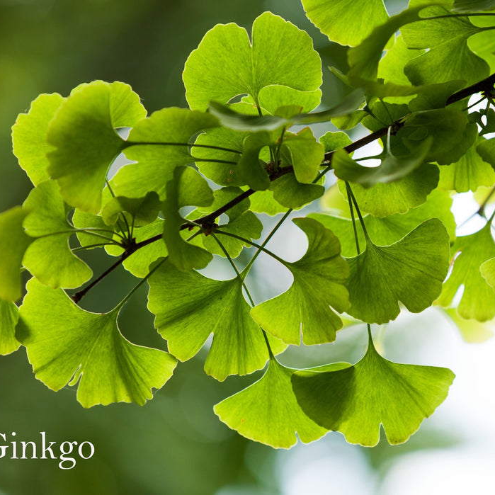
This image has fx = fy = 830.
Give me the range from the camera to the spot at x=282, y=87.

about 32.3 centimetres

Depth of the ginkgo leaf near x=372, y=397 from the viewer?

about 32.9 centimetres

What's the camera's distance to the spot at x=134, y=372?

about 32.3 centimetres

distance from camera to the spot at x=413, y=294?

about 31.3 centimetres

